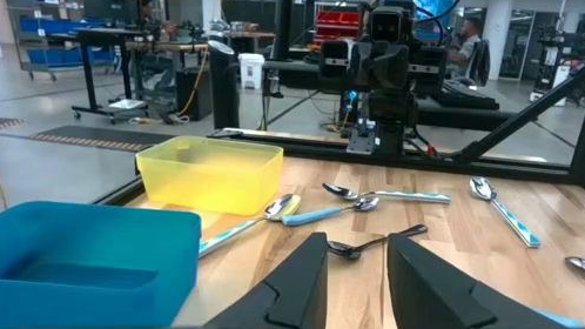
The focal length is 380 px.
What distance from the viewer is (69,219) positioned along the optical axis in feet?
1.293

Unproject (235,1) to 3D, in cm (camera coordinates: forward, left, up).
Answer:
(518.8, 73.5, 214.2)

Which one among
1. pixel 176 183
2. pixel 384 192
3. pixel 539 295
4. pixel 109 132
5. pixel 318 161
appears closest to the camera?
pixel 539 295

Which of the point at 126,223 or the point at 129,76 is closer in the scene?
the point at 126,223

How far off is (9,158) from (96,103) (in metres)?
1.638

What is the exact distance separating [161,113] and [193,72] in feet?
1.982

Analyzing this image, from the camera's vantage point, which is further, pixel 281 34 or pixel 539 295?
pixel 281 34

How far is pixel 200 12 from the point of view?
529.9cm

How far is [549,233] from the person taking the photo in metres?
0.487

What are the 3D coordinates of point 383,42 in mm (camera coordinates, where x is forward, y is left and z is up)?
(558, -135, 179)

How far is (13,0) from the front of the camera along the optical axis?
519.7 centimetres

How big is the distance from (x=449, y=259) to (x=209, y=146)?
404 millimetres

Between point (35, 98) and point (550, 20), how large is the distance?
650.6cm

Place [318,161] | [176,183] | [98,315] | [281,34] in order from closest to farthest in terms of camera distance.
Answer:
[98,315] → [176,183] → [318,161] → [281,34]

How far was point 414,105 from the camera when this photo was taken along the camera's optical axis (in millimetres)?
692

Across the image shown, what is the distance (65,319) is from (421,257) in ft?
0.949

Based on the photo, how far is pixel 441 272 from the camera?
7.5 centimetres

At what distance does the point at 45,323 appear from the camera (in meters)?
0.285

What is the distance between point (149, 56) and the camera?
502.4cm

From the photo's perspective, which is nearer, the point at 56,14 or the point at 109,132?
the point at 109,132

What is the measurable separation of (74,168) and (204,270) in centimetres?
308.5

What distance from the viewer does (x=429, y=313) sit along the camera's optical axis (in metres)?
0.072

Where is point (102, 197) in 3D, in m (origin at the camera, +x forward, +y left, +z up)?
(0.526, 0.251, -0.045)
